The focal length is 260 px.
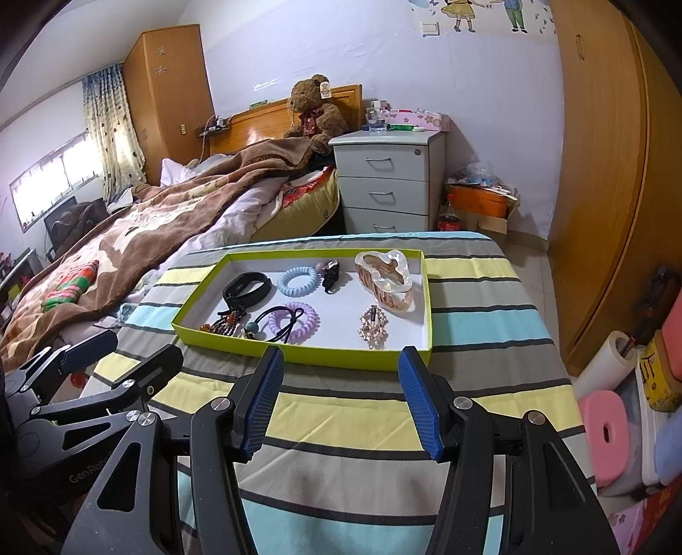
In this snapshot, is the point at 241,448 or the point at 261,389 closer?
the point at 241,448

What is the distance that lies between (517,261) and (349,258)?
3.812ft

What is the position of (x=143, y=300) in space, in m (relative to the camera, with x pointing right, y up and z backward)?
(-0.343, -0.024, -0.367)

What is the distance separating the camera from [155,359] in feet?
0.374

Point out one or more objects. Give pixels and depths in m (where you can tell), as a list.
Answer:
- purple coil tie [299, 320]
- black band [247, 287]
- blue coil tie [299, 281]
- lime-green tray [299, 354]: 0.225 m
- gold rhinestone clip [374, 327]: 0.258 m
- black hair tie [330, 276]

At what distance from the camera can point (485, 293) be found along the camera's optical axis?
0.274 m

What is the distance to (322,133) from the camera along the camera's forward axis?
103.5 centimetres

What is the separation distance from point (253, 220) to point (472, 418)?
83.3 centimetres

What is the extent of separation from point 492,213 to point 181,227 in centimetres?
125.5

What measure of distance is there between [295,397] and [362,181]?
3.127 feet

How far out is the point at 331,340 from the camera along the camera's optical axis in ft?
0.839

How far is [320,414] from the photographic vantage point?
0.645 feet

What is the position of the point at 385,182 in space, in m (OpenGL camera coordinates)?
(0.181, 0.404, -0.954)

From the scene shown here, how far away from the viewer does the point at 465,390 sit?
0.624ft

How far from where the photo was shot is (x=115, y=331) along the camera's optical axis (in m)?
0.433

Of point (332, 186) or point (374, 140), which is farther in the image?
point (332, 186)

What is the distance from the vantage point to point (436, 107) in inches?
40.20

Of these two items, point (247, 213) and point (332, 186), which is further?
point (332, 186)
